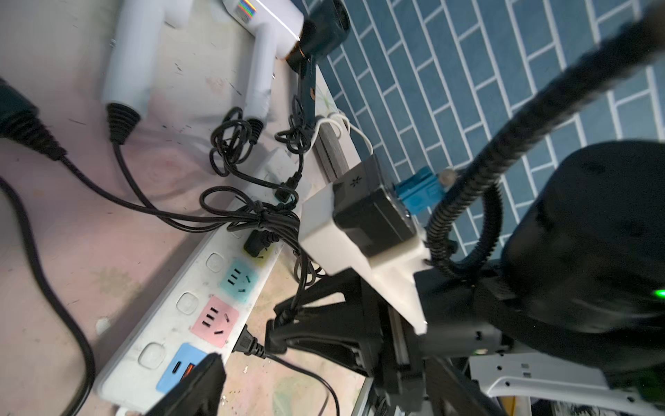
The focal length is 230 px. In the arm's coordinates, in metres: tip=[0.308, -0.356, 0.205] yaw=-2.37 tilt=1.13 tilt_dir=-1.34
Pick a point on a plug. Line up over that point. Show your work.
Plug: pixel (259, 240)
Where the gripper would land: (184, 345)
Offset right in the image ≈ 0.052 m
Offset up in the image ≈ 0.097 m
Image right, in the arm's axes = (cos(yaw), sin(yaw)) = (cos(-2.37), sin(-2.37)) = (-0.717, -0.697)
Image up, in the arm's axes = (-sin(yaw), cos(yaw)) = (0.697, -0.717)
Move = offset right · image right + offset up · image up = 0.052 · (-0.717, -0.697) + 0.097 · (0.697, -0.717) = (0.030, -0.106) m
Goal = tip + move = (0.308, -0.356) + (0.030, -0.106) = (0.338, -0.462) m
Length of the move = √(0.030² + (-0.106)²) = 0.110 m
Lined up already (within 0.02 m)? 0.110 ≥ 0.02, so no
